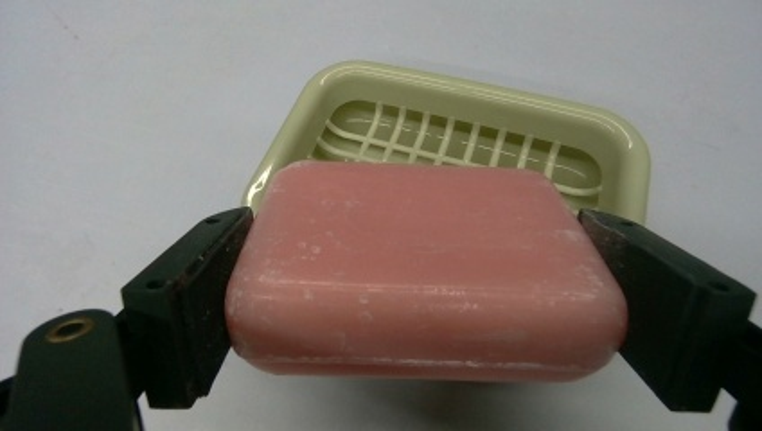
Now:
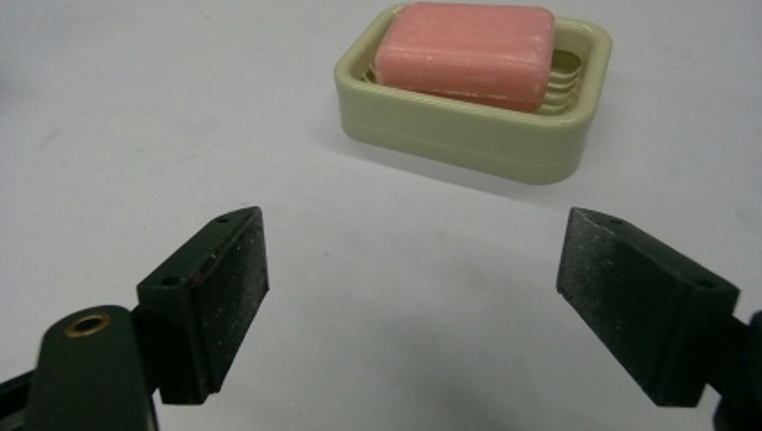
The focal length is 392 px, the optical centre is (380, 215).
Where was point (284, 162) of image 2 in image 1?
hidden
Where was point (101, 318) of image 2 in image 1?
on the gripper
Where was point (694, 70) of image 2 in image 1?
[741, 152]
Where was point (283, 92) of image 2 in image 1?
[184, 188]
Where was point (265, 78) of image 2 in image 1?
[158, 159]
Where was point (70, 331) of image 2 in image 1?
on the gripper
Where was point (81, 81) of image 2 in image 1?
out of view
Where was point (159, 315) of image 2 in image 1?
on the gripper
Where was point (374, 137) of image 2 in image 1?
hidden
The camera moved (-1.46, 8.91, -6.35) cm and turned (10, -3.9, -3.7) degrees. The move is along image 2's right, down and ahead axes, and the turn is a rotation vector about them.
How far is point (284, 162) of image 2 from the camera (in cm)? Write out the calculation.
In image 1: hidden, so can't triangulate
Estimated depth: about 20.4 cm
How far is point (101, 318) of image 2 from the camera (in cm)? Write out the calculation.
In image 1: it moves with the camera, so can't triangulate
Estimated depth: about 6.1 cm
